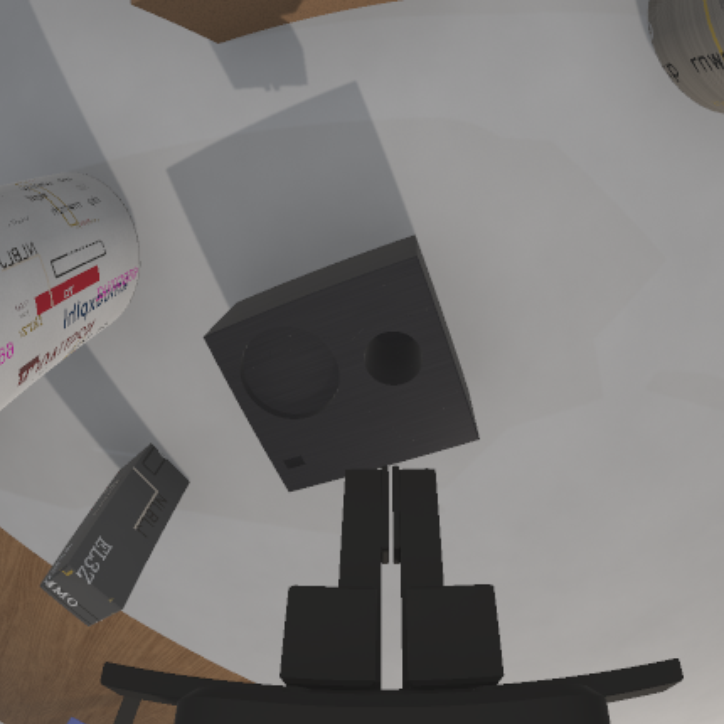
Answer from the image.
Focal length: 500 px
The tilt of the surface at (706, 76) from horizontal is 90 degrees.
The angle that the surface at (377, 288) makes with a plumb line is 90 degrees.
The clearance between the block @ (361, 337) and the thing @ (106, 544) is 70 mm.
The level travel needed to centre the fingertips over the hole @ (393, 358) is 19 mm.
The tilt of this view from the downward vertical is 24 degrees.
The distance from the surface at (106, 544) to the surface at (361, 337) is 135 mm.
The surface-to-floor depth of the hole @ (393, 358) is 35 mm.
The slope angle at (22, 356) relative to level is 90 degrees.
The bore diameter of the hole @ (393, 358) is 20 mm.
